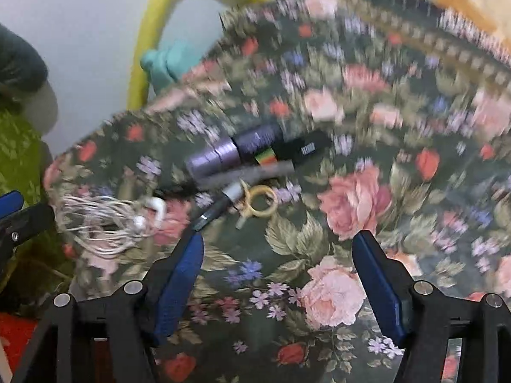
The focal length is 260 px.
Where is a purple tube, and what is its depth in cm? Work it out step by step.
Location: (225, 154)
Endpoints: (186, 168), (282, 133)
Apparent size = √((282 − 186)² + (168 − 133)²) = 102 px
Real size ≈ 8.8 cm
Depth = focal length × real size ÷ apparent size = 260 × 8.8 ÷ 102 = 22.4 cm
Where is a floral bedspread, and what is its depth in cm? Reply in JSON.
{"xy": [478, 181], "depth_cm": 20.1}
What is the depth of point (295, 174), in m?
0.224
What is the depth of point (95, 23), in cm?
58.0
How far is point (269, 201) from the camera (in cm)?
20.5
